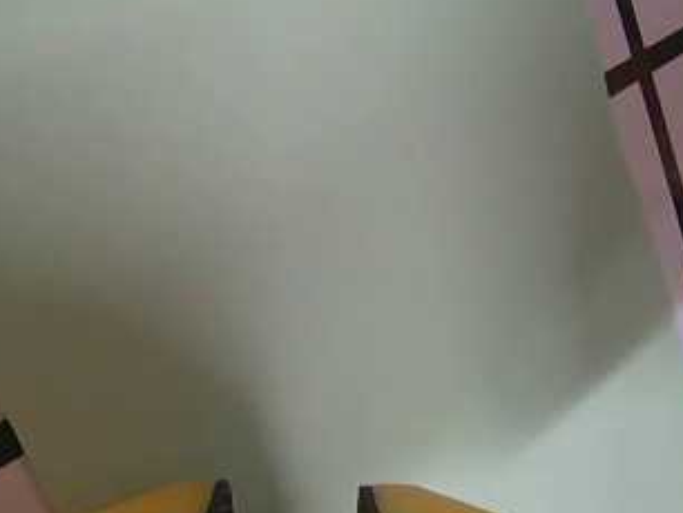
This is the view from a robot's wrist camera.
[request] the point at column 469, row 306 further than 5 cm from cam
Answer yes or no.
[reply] yes
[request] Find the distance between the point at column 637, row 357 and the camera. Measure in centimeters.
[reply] It's about 14.4 cm away.
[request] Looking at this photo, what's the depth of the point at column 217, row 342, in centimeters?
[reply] Around 9.8 cm.
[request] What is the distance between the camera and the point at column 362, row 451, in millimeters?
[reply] That's 110 mm.
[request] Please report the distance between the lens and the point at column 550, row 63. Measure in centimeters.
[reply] The camera is 13.0 cm from the point at column 550, row 63.
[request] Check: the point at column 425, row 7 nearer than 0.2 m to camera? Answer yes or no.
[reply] yes
